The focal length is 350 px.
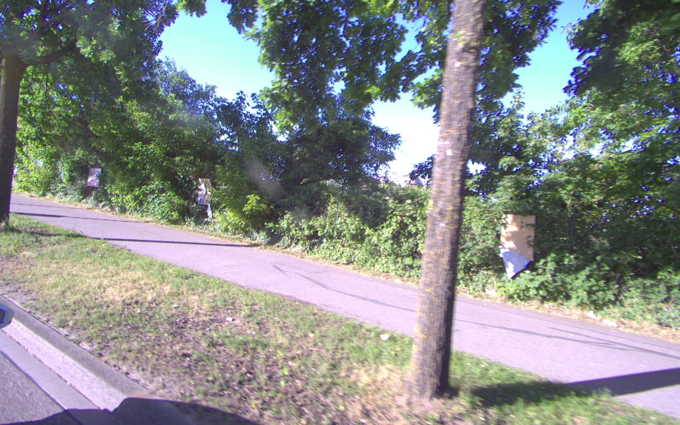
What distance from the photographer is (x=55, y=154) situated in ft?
61.1

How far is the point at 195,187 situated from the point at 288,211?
4131mm

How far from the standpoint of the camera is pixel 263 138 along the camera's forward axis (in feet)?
36.4

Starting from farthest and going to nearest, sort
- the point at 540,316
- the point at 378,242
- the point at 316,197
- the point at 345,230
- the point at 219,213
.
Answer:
1. the point at 219,213
2. the point at 316,197
3. the point at 345,230
4. the point at 378,242
5. the point at 540,316

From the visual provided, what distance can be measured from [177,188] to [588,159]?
1408cm

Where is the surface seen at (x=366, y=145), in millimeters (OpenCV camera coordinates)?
(798, -2324, 11033)

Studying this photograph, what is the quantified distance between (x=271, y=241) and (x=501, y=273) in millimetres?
6183

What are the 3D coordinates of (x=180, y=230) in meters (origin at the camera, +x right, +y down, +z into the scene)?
(-5.45, 0.28, 11.79)

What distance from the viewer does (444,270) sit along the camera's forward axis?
2623mm

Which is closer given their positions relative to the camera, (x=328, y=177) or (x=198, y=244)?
(x=198, y=244)

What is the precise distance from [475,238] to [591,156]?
2976 millimetres

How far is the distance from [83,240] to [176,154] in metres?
6.25

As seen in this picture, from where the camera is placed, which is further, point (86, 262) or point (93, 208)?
point (93, 208)

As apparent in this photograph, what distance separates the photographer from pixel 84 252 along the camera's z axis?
23.2ft

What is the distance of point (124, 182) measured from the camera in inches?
526

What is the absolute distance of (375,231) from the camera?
8672mm

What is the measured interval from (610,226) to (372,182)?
19.1ft

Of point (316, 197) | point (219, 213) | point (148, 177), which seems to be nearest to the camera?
point (316, 197)

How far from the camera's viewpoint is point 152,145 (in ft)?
44.1

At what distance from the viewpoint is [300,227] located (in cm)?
987

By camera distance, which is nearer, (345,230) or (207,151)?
(345,230)

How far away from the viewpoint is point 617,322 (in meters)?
5.94

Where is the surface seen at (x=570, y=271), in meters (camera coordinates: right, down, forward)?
(4.25, 0.89, 6.48)
